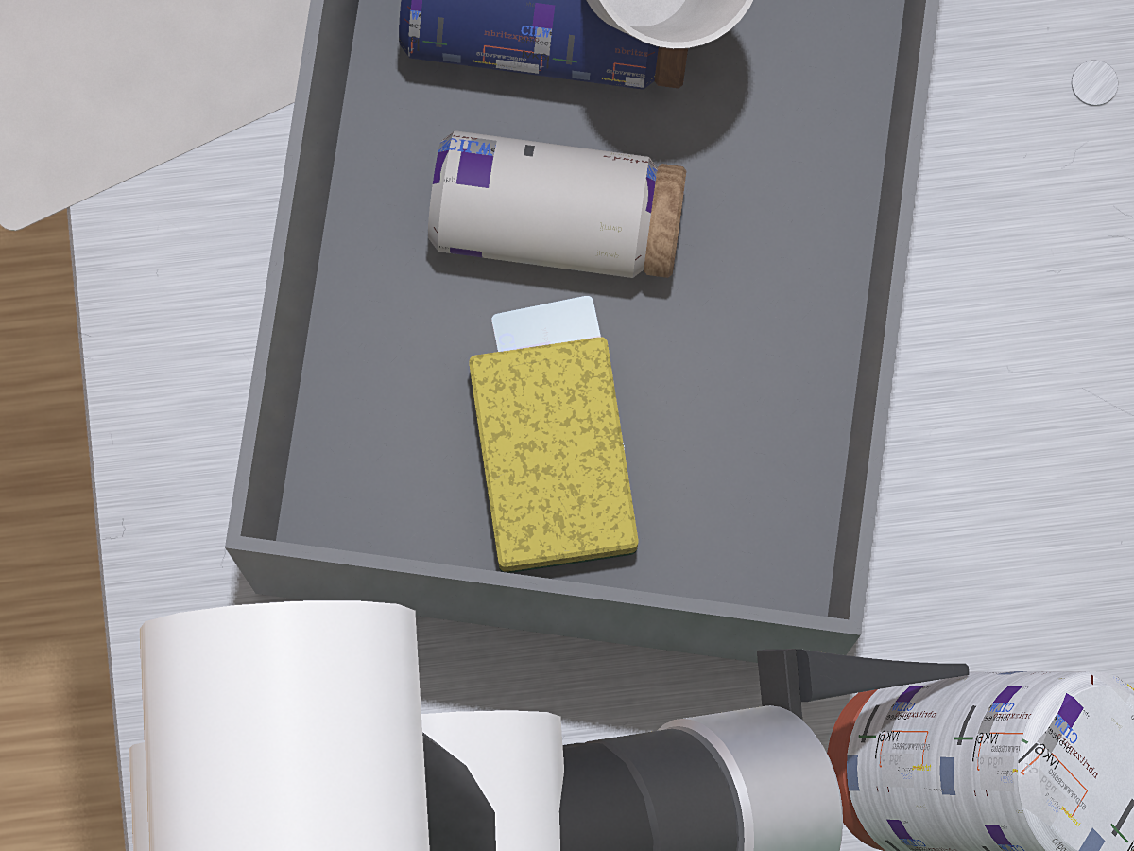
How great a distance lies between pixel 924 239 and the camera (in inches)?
72.20

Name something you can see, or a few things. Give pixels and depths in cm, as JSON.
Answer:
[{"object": "jar", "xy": [555, 205], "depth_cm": 176.8}]

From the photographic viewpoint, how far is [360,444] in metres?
1.810

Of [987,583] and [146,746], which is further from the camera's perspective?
[987,583]

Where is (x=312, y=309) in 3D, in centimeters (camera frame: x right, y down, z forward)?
(-13.3, -6.0, 182.2)

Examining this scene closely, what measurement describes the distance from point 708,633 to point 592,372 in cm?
16.5

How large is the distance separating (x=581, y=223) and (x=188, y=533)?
0.854ft

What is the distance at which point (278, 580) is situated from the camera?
172.8 centimetres

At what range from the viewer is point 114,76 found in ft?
6.059

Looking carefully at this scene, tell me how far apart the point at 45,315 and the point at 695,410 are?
108.5 cm

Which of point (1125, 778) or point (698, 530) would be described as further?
point (698, 530)

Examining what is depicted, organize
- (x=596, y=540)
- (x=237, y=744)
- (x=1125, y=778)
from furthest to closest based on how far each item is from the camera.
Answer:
(x=596, y=540)
(x=1125, y=778)
(x=237, y=744)

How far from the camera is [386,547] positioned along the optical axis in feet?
5.907

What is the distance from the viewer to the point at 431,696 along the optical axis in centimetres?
179.1

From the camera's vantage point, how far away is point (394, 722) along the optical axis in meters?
1.158

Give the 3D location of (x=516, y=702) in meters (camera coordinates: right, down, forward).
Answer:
(-0.026, 0.142, 1.791)

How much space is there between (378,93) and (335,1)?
0.119 meters

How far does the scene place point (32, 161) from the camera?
183.9cm
